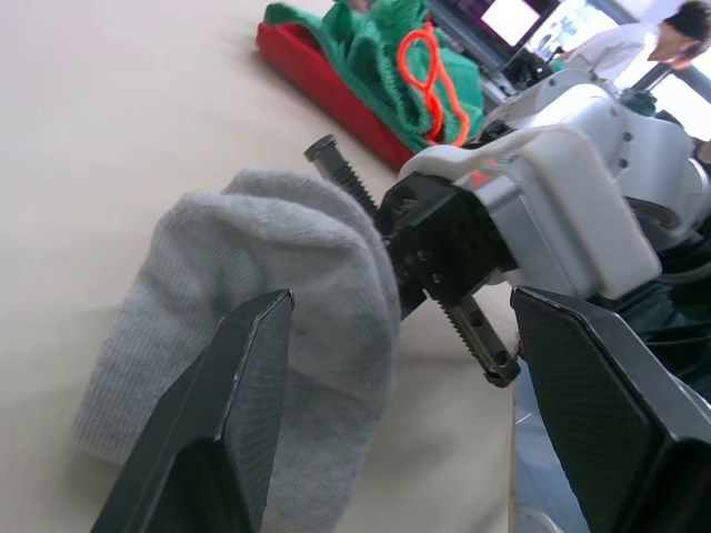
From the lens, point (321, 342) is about 11.5 cm away.
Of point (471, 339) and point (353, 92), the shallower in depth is point (471, 339).
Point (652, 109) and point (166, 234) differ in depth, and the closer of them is point (166, 234).
